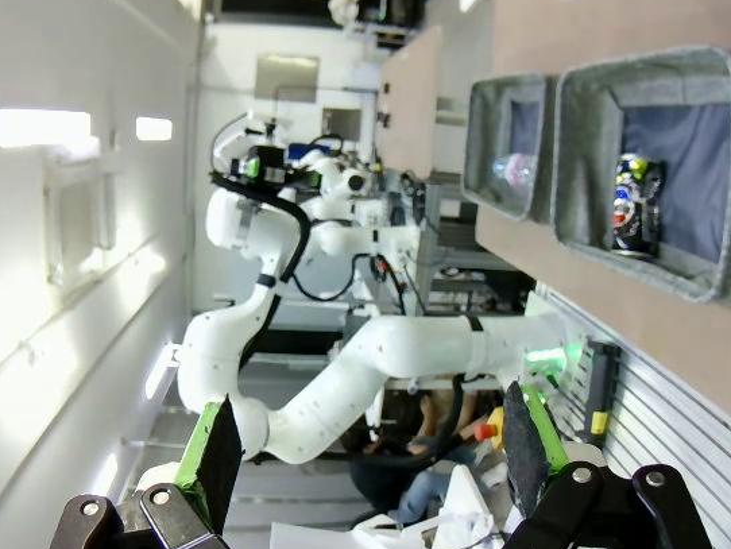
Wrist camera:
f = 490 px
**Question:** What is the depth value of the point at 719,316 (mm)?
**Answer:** 398mm.

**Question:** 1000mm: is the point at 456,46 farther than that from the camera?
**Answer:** Yes.

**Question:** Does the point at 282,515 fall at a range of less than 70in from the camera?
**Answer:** No.

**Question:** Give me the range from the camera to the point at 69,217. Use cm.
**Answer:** 265.8cm.

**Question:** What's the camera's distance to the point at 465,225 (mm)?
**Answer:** 2624mm.

